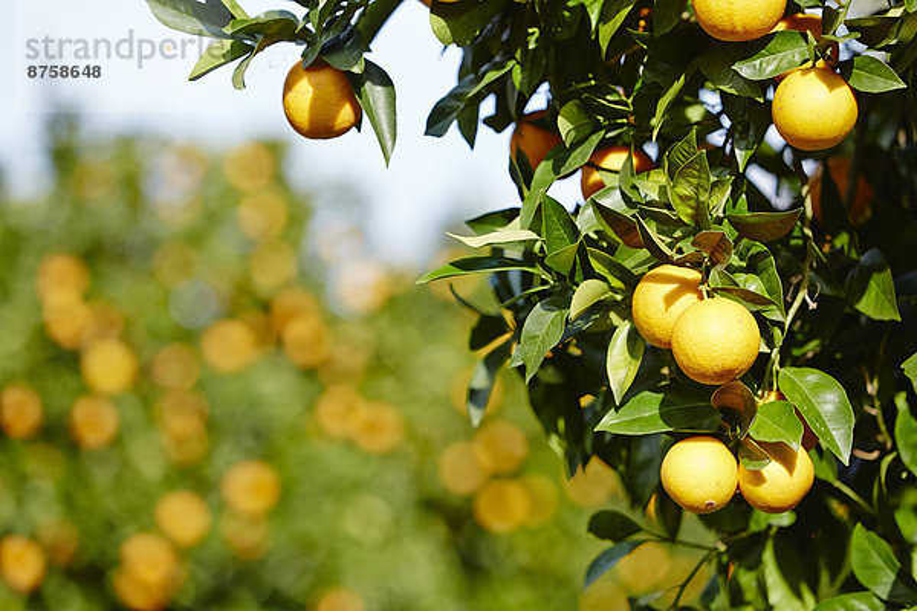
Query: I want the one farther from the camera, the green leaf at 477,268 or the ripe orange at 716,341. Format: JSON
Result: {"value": "green leaf"}
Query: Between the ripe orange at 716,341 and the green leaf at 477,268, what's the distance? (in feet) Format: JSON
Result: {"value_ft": 1.0}
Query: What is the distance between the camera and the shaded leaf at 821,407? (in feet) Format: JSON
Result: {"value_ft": 3.8}
